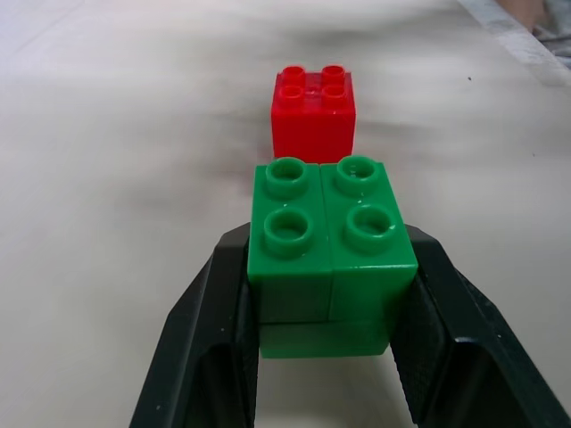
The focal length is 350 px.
Operator: Looking at this photo, is the point at (451, 92) farther from the camera than the point at (272, 259)?
[1] Yes
[2] No
Robot: [1]
Operator: Looking at this photo, is the point at (308, 307) farther from the camera than the point at (441, 28)?
[1] No
[2] Yes
Robot: [1]
Operator: Along the viewing direction, how far away is the point at (252, 365)?
[1] 129 millimeters
[2] 38 millimeters
[3] 70 millimeters
Robot: [3]
Operator: Is the gap between the camera and the point at (259, 193) smaller than 50 millimeters?
[1] Yes
[2] No
Robot: [2]
Operator: Q: distance between the point at (308, 307) and the point at (441, 28)?
[1] 264 millimeters
[2] 124 millimeters
Robot: [1]
Operator: What distance is the point at (359, 343) from the camera at?
[1] 48 millimeters
[2] 136 millimeters
[3] 81 millimeters
Robot: [3]
Operator: I want to know how far the point at (259, 193) is from the point at (359, 343).
[1] 257 millimeters
[2] 42 millimeters
[3] 77 millimeters
[4] 140 millimeters
Robot: [2]
Operator: I need the actual distance from the point at (272, 259) to the point at (252, 365), not the on-screen one.
[1] 35 millimeters
[2] 22 millimeters
Robot: [2]
